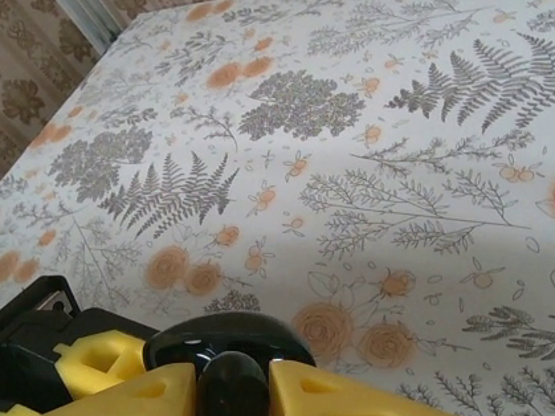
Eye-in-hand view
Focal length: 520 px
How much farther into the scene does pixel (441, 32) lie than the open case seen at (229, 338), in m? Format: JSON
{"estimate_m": 0.319}
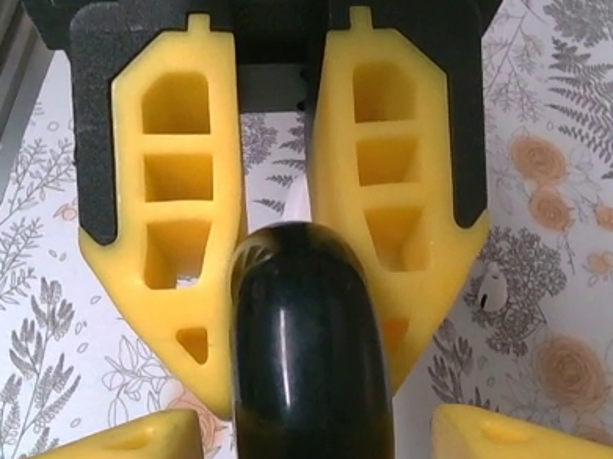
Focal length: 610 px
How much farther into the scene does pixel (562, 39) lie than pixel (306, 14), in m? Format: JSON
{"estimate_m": 0.356}
